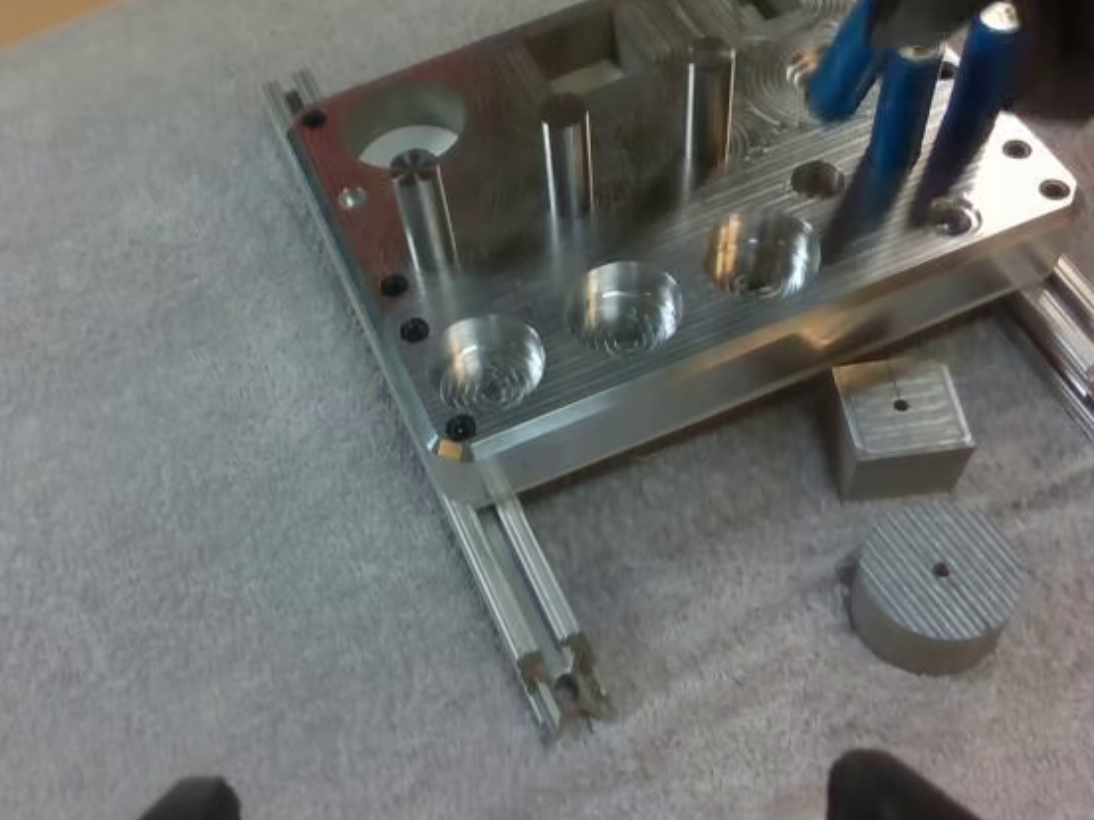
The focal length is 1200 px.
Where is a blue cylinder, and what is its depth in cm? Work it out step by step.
Pixel: (849, 68)
Endpoints: (832, 43), (879, 70)
Size in the image = √((879 − 832)² + (70 − 43)²) = 54 px
Actual size ≈ 1.6 cm
Depth = focal length × actual size / size in the image = 1200 × 1.6 / 54 = 35.6 cm
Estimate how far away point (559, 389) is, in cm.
40.4
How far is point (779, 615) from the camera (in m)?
0.413
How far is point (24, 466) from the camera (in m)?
0.482
